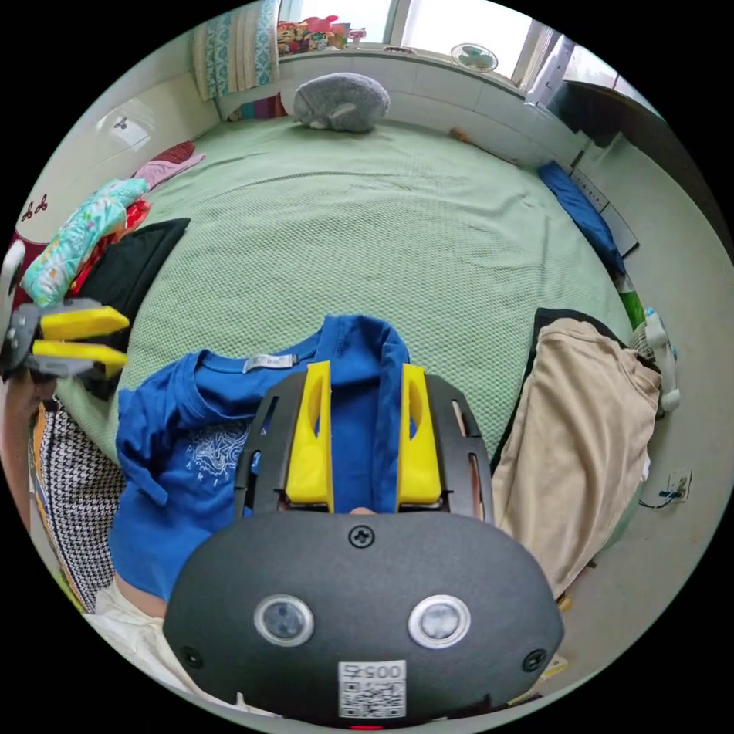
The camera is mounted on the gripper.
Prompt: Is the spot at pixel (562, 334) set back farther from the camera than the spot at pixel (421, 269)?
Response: no

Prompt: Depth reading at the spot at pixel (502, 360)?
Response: 251 millimetres

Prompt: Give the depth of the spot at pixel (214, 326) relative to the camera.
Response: 252 millimetres

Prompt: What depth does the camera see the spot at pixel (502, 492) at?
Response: 155 millimetres

